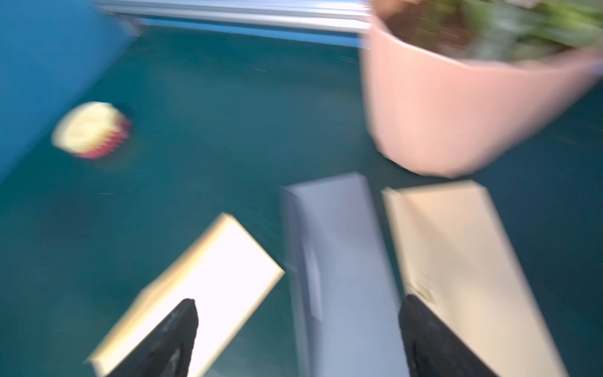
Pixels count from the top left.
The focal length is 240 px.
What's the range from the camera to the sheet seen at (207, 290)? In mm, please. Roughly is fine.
305

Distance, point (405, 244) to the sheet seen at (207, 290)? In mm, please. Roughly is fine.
247

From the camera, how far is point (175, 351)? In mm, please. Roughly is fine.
83

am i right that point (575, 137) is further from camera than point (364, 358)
yes

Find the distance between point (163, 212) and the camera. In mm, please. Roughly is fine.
359

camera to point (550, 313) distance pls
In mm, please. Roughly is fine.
256

